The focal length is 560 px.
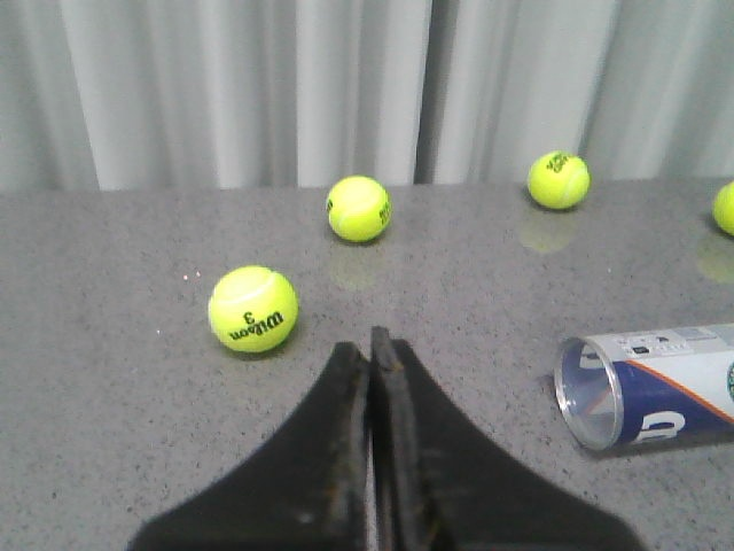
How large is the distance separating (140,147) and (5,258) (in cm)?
18.7

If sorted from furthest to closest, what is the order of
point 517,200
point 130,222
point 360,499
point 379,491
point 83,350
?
1. point 517,200
2. point 130,222
3. point 83,350
4. point 379,491
5. point 360,499

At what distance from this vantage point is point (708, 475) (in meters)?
0.370

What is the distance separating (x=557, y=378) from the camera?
0.421 metres

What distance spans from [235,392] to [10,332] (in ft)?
0.659

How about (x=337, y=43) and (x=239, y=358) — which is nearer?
(x=239, y=358)

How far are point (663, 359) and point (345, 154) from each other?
441 millimetres

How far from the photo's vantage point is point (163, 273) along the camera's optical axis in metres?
0.530

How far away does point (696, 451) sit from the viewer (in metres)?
0.386

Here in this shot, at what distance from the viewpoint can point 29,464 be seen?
362 mm

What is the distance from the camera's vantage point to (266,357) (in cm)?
44.5

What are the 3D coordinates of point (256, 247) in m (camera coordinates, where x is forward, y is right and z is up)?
(0.575, -0.114, 0.003)

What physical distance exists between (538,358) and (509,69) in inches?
14.93

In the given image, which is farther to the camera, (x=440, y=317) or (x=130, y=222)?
(x=130, y=222)

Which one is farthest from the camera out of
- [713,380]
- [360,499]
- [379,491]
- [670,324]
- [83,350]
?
[670,324]

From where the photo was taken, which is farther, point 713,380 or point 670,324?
point 670,324

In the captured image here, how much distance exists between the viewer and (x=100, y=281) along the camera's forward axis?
20.37 inches

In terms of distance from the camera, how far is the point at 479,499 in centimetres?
6.3

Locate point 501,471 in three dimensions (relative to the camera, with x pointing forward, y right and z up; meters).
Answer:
(0.071, 0.017, -0.028)

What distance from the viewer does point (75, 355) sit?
441mm

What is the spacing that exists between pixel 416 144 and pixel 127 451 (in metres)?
0.467

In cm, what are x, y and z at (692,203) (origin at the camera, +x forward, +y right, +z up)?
(68.7, 39.2, 5.6)

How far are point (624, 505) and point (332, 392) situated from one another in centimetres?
33.1
